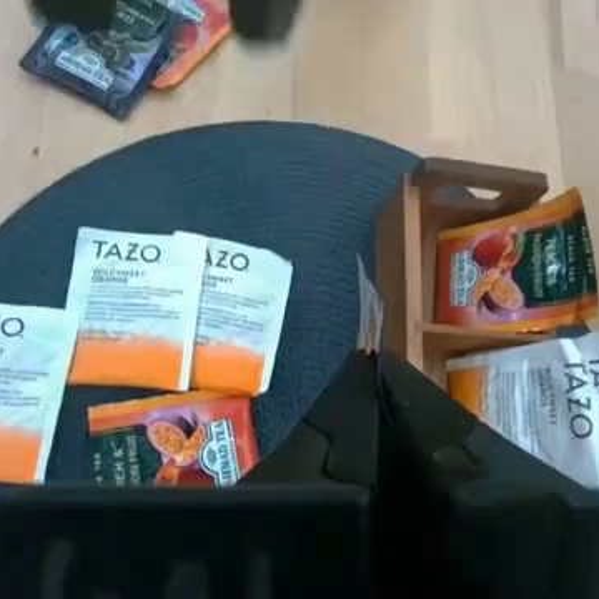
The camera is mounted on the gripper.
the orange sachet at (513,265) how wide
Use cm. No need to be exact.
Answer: 8 cm
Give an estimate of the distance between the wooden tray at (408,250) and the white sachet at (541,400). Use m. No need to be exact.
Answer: 0.09 m
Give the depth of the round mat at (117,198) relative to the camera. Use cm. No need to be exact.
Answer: 29 cm
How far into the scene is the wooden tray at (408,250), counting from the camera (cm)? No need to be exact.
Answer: 26 cm
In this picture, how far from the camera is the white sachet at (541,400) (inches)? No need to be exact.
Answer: 10 in
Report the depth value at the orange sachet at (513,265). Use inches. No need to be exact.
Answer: 11 in
